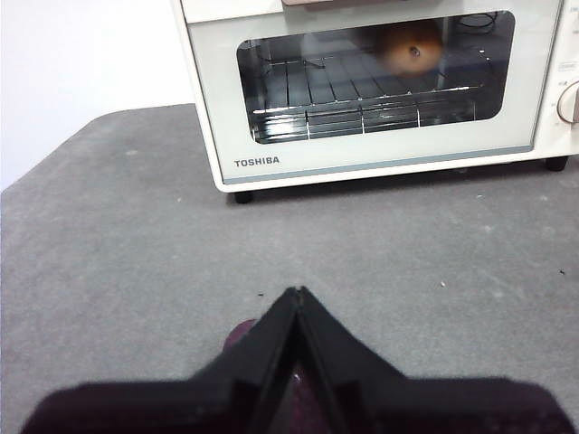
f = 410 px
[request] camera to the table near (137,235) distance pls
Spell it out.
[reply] Forty centimetres.
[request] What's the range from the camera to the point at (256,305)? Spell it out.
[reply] Thirty centimetres.
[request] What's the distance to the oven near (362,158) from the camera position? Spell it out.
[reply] Thirty-nine centimetres.
